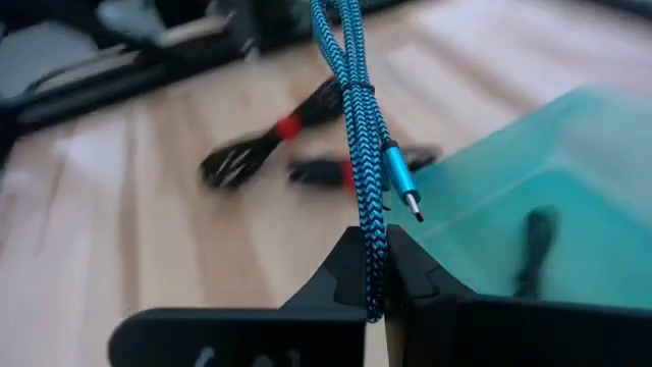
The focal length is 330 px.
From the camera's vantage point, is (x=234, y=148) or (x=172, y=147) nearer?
(x=234, y=148)

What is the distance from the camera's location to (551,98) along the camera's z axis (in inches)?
12.44

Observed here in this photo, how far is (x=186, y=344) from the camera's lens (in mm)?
33

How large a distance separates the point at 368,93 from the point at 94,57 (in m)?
0.549

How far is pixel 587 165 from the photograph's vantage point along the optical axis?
0.261 m

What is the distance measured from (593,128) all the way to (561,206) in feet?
0.322

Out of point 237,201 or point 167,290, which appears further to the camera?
point 237,201

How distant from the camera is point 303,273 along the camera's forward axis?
0.236 meters

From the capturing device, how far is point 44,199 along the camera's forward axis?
12.99 inches

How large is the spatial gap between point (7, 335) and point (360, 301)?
31.4 cm

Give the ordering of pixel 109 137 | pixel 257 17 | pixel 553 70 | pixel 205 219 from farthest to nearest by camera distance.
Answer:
pixel 257 17, pixel 109 137, pixel 553 70, pixel 205 219

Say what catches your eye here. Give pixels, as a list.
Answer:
- blue braided cable (356, 133)

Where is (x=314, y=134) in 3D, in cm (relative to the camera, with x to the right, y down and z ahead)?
(-1.6, -5.1, 33.2)

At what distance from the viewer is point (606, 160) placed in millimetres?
261

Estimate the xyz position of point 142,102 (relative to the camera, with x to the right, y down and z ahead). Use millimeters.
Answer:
(-243, -106, 421)

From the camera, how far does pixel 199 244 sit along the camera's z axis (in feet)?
0.872

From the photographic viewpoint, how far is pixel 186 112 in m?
0.390

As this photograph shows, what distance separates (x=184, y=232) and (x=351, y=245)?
0.749ft
